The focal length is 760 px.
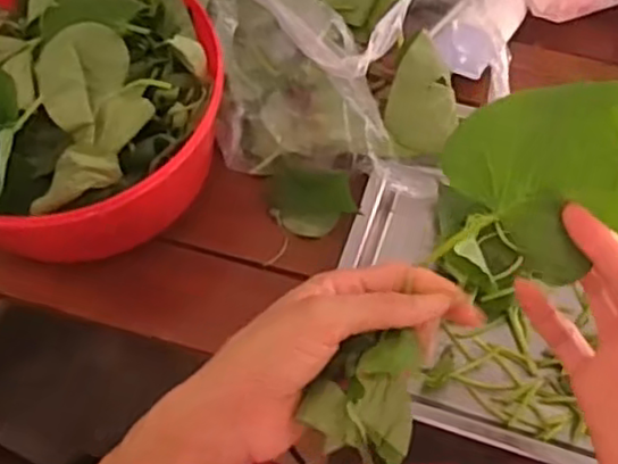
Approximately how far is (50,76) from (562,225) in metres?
0.32

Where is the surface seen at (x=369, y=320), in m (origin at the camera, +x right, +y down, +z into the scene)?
(0.028, 0.042, 0.353)

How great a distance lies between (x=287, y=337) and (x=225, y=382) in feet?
0.12

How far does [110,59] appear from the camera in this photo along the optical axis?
0.48 m

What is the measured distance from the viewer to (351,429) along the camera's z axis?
1.154 feet

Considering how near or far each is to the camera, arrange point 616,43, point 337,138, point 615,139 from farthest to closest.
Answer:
point 616,43, point 337,138, point 615,139

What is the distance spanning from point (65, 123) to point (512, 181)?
0.27 metres

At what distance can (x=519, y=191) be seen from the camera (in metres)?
0.36

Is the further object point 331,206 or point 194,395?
point 331,206

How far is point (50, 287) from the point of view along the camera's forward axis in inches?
20.20

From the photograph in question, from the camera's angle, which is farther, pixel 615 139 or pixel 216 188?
pixel 216 188

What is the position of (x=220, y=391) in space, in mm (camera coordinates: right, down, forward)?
(-41, 74, 347)

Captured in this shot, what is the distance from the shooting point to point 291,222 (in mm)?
541

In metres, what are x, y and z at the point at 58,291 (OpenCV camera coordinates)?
(-0.170, 0.041, 0.515)

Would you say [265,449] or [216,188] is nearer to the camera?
[265,449]

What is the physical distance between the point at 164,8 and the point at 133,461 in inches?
11.28

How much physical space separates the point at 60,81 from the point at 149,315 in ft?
0.55

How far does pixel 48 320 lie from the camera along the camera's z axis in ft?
3.96

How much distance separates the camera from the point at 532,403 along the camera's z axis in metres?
0.47

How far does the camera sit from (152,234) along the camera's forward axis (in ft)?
1.74

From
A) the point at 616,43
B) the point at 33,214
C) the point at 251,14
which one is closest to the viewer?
the point at 33,214

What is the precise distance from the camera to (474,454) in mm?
694

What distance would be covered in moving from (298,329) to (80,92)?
0.23 m
